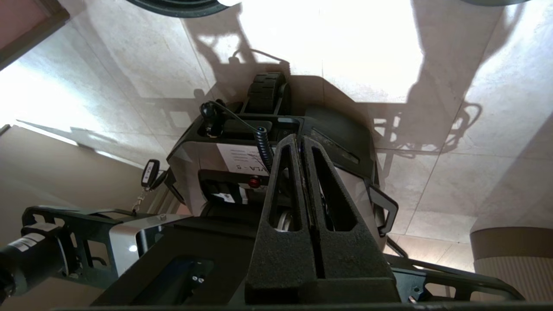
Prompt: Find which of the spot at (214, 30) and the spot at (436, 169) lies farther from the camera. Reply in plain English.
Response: Of the spot at (214, 30) and the spot at (436, 169), the one with the larger depth is the spot at (436, 169).

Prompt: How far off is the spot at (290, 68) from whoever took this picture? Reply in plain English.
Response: Relative to the camera, the spot at (290, 68) sits at a depth of 0.670 meters.

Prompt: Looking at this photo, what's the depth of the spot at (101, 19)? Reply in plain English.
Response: The spot at (101, 19) is at a depth of 0.691 meters.

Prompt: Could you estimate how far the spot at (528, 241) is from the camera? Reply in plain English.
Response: The estimated depth of the spot at (528, 241) from the camera is 0.799 meters.

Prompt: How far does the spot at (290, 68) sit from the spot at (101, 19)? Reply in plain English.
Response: The distance of the spot at (101, 19) from the spot at (290, 68) is about 0.484 meters.

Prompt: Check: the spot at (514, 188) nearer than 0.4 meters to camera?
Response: nope

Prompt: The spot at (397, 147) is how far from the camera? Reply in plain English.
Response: The spot at (397, 147) is at a depth of 0.774 meters.

